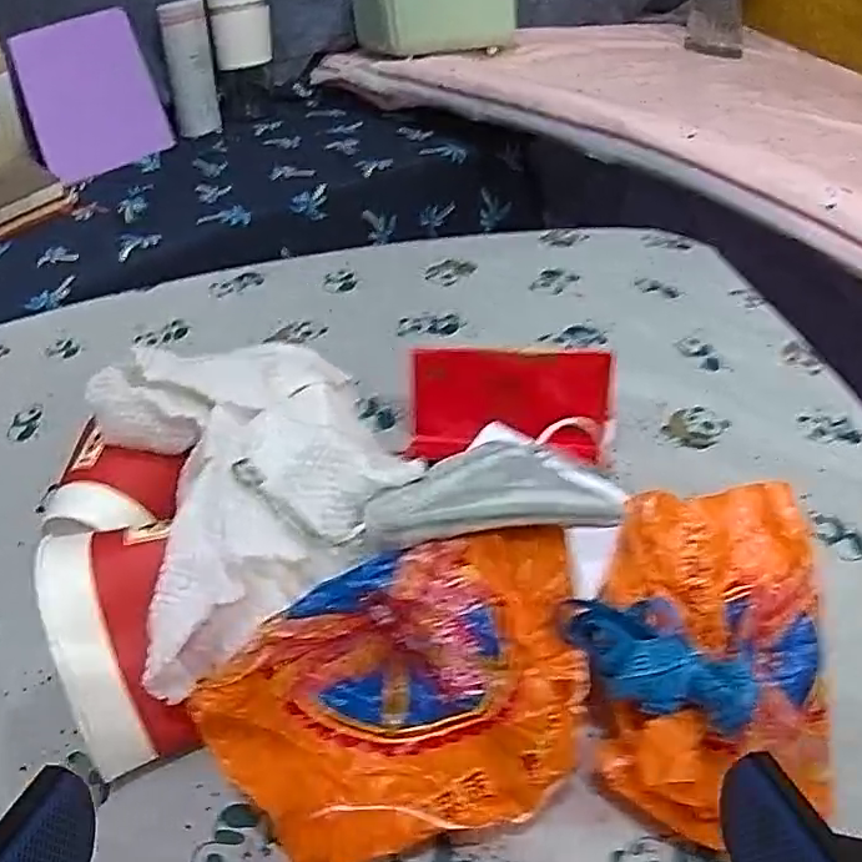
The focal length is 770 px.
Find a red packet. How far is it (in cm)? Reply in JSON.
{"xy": [512, 398], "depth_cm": 34.0}
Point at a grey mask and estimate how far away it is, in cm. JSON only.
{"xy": [499, 492], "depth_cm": 27.3}
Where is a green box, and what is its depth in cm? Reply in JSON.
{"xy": [437, 11], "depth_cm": 79.1}
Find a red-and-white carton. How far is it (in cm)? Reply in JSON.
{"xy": [100, 579], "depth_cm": 24.9}
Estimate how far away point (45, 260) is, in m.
0.640
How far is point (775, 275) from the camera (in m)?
0.655
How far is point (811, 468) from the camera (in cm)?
33.2
